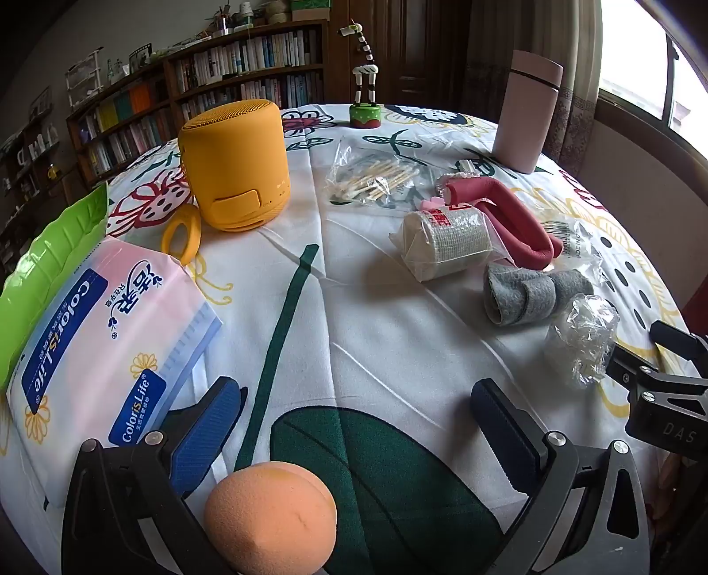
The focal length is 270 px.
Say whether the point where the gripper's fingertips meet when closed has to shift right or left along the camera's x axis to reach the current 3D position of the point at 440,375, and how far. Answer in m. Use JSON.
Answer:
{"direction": "right", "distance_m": 0.037}

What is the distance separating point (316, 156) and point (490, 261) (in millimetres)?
203

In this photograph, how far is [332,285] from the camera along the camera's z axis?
0.472 ft

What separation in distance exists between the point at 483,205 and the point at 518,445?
13.9 cm

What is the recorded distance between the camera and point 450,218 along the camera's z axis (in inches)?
4.92

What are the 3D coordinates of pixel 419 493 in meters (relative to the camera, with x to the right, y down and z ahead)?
(0.024, 0.073, 0.081)

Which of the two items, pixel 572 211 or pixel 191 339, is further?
pixel 572 211

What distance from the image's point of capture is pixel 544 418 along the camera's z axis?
0.096m

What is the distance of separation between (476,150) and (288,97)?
1.248 metres

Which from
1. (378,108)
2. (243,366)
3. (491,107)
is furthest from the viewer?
(491,107)

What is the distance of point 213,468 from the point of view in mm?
84

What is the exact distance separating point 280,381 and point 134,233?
21.0cm

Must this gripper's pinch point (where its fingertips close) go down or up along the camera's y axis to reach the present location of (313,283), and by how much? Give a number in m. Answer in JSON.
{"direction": "up", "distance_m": 0.043}

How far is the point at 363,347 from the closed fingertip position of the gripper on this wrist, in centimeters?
1.6

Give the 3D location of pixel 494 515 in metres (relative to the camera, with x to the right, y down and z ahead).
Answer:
(0.055, 0.085, 0.072)

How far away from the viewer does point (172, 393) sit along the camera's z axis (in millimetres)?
96

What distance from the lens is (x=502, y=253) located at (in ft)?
0.423

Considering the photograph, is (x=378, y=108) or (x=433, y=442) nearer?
(x=433, y=442)

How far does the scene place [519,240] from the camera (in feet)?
0.475

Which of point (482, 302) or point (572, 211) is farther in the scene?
point (572, 211)

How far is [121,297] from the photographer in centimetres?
7.7

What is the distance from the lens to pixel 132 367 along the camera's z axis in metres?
0.074

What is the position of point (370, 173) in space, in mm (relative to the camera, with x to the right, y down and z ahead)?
(13, -106, 211)

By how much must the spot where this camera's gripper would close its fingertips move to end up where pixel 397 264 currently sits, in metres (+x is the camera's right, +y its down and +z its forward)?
(0.024, -0.055, 0.024)

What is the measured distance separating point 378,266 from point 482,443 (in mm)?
106

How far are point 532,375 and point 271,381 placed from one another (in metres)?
0.123

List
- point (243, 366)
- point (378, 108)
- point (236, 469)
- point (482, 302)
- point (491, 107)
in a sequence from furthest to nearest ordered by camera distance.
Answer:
point (491, 107) → point (378, 108) → point (482, 302) → point (243, 366) → point (236, 469)
